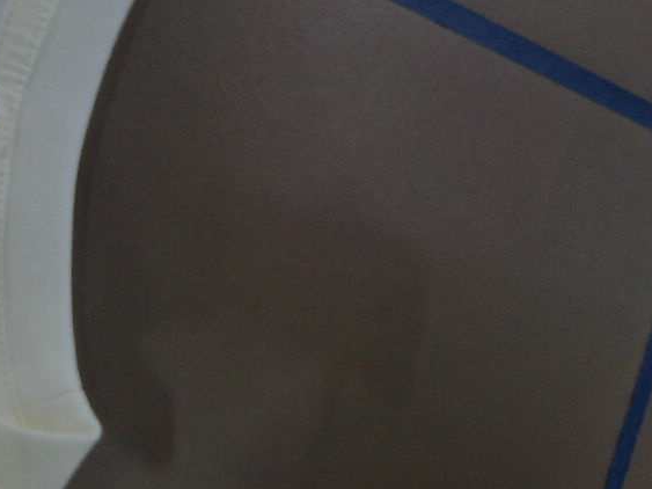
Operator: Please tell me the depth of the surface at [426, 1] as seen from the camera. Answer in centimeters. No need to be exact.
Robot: 19
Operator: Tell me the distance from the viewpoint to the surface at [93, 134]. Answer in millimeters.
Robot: 156
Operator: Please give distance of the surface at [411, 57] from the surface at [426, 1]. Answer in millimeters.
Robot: 20
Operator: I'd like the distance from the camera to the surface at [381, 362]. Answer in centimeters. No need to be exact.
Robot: 19
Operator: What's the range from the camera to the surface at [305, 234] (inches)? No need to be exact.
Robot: 7
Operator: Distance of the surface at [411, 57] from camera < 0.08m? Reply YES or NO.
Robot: NO
